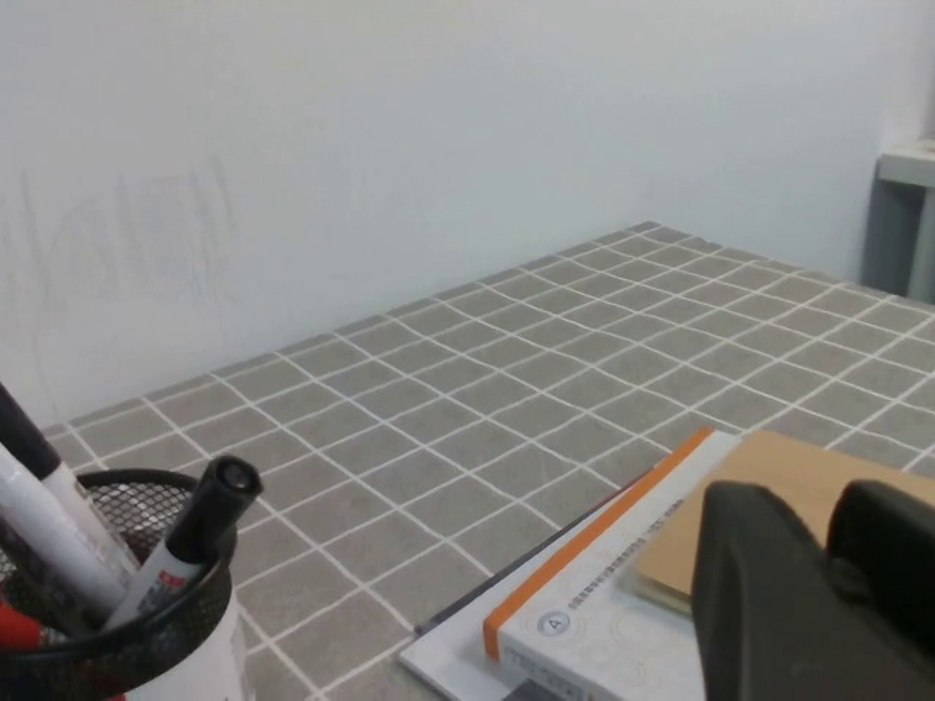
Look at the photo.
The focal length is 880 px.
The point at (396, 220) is 0.067 m above the work surface.
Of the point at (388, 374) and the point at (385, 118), the point at (385, 118) is higher.
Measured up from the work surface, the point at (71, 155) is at 0.157 m.
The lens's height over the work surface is 0.268 m.
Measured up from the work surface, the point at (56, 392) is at 0.018 m.
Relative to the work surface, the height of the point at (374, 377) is 0.000 m.
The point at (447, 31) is 0.196 m above the work surface.
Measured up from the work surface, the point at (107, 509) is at 0.090 m.
